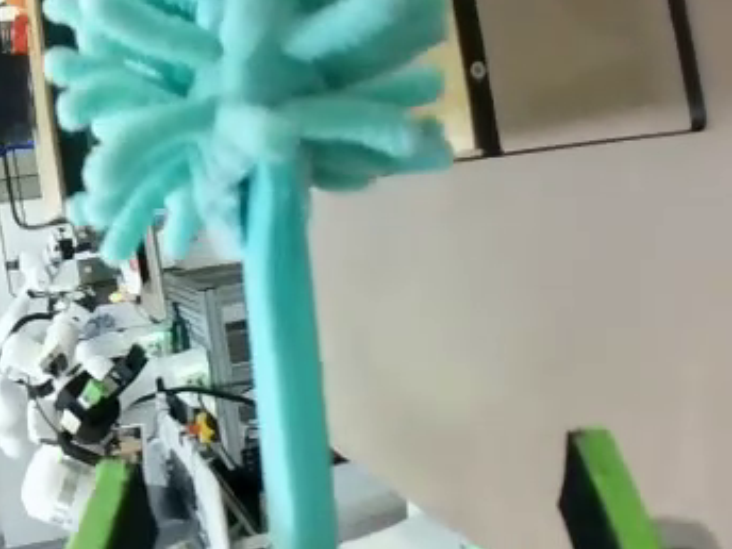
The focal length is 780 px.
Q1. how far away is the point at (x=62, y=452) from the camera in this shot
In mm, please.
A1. The camera sees the point at (x=62, y=452) at a depth of 980 millimeters.

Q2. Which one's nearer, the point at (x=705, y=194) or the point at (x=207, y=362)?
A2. Checking the point at (x=705, y=194) against the point at (x=207, y=362), the one with less depth is the point at (x=705, y=194).

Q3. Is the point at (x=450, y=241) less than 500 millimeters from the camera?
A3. no

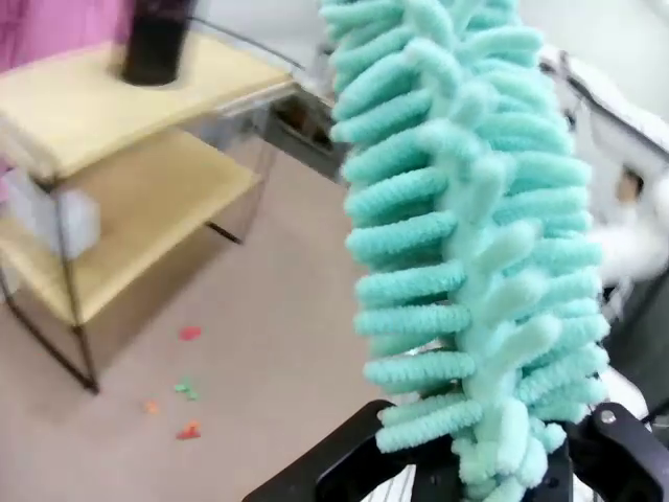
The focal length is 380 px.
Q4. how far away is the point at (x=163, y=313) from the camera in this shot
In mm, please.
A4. The camera sees the point at (x=163, y=313) at a depth of 609 millimeters.

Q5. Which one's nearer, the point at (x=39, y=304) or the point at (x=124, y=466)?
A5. Checking the point at (x=39, y=304) against the point at (x=124, y=466), the one with less depth is the point at (x=124, y=466).

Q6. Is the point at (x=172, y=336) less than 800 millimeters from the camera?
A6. yes

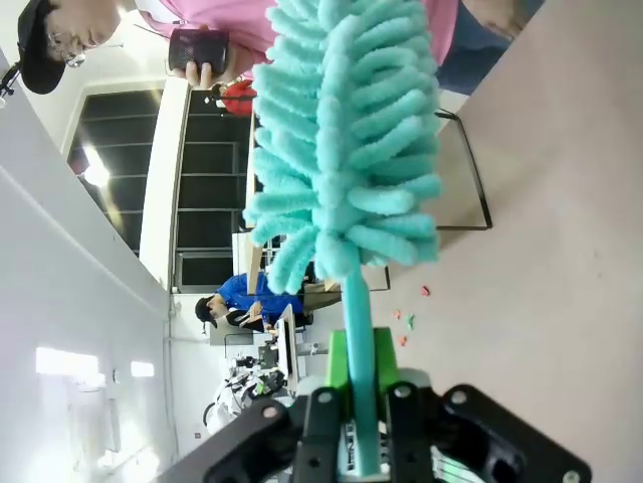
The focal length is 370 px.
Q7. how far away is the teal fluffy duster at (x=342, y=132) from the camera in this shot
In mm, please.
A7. The camera sees the teal fluffy duster at (x=342, y=132) at a depth of 114 millimeters.

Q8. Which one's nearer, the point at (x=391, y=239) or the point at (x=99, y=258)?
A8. Checking the point at (x=391, y=239) against the point at (x=99, y=258), the one with less depth is the point at (x=391, y=239).

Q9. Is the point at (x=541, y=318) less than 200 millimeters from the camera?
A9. no

